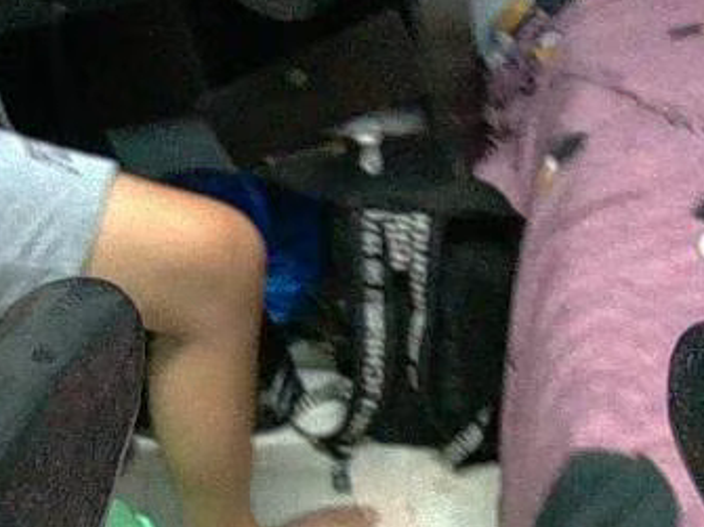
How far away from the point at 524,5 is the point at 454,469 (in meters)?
0.682

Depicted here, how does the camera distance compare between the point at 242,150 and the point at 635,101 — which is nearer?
the point at 635,101

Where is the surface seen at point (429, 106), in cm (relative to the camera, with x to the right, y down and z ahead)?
(9.7, -19.9, 108.3)

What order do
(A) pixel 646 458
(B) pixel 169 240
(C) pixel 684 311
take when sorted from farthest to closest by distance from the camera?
1. (B) pixel 169 240
2. (C) pixel 684 311
3. (A) pixel 646 458

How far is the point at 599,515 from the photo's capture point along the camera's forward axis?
19.68 inches

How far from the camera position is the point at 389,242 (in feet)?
3.567

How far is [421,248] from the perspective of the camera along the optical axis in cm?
106.8

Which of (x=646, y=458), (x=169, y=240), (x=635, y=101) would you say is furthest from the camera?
(x=635, y=101)

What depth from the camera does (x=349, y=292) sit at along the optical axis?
1.140 meters

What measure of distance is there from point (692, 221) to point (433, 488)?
1.778ft

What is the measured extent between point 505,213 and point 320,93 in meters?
0.276

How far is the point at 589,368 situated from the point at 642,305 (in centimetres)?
7.9

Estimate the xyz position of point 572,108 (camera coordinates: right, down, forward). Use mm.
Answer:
(253, -179, 985)

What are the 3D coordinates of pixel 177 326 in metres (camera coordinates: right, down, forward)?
(-0.170, 0.061, 0.826)

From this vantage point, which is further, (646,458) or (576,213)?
(576,213)

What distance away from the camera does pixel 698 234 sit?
0.714 m

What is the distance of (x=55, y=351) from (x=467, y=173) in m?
1.120

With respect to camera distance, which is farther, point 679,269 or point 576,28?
point 576,28

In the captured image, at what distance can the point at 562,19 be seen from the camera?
122.0 cm

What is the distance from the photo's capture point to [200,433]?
2.860 ft

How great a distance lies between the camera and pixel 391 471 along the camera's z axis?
116.1 centimetres

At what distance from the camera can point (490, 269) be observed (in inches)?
41.92

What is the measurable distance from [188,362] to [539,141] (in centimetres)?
52.0
